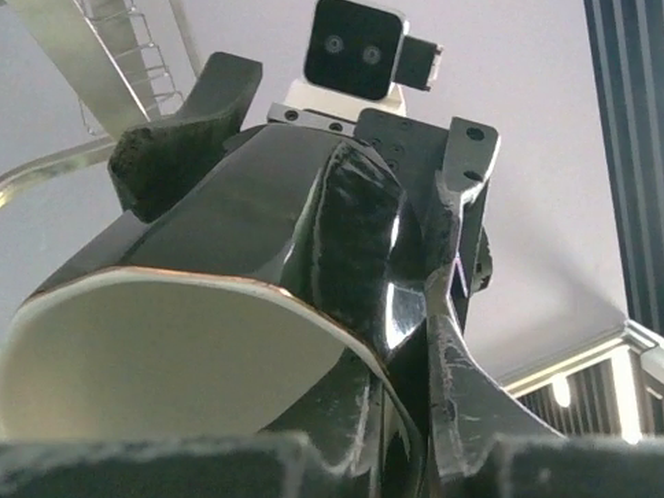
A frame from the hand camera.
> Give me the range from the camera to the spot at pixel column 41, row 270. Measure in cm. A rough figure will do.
76 cm.
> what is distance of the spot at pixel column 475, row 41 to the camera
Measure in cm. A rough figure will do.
78 cm.
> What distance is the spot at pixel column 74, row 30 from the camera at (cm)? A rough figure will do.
36 cm.
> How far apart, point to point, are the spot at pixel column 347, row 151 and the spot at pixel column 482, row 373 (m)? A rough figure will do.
0.08 m.
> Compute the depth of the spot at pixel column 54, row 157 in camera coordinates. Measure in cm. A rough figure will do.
52 cm.
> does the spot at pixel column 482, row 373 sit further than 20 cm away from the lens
No.
